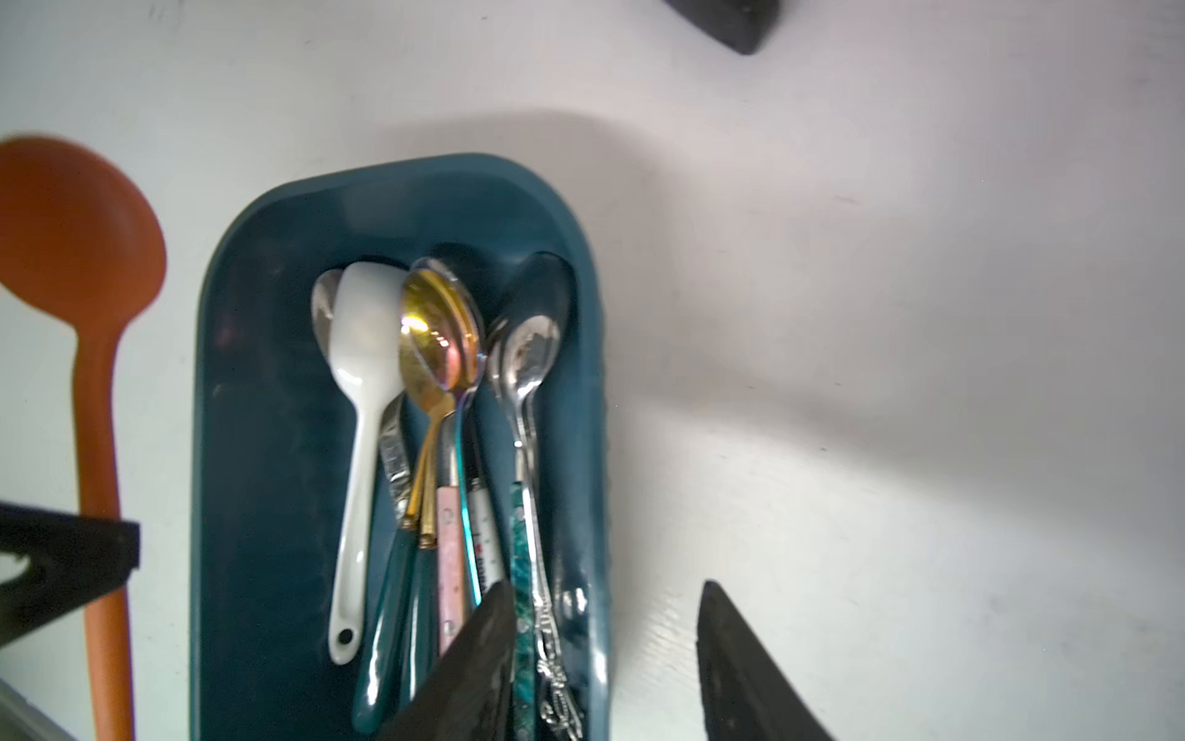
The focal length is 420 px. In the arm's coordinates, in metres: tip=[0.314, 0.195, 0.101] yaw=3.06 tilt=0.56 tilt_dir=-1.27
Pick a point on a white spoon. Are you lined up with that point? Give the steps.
White spoon: pixel (364, 338)
Going straight down, the gripper lands at: (639, 502)
Gap right in the image: about -0.124 m
Gap up in the image: about 0.068 m
Image right, in the arm's axes = (cos(yaw), sin(yaw)) = (cos(3.06), sin(3.06)) = (-0.997, 0.082)
Image up, in the arm's axes = (-sin(yaw), cos(yaw)) = (-0.082, -0.997)
Move = gap right * image right + gap up * image up = -0.124 * (-0.997, 0.082) + 0.068 * (-0.082, -0.997) = (0.118, -0.078) m
New position = tip + move = (0.314, 0.195) + (0.118, -0.078) = (0.432, 0.117) m
Distance to move = sqrt(0.118^2 + (-0.078)^2) = 0.141 m
Lined up (within 0.02 m)? 0.141 >= 0.02, so no
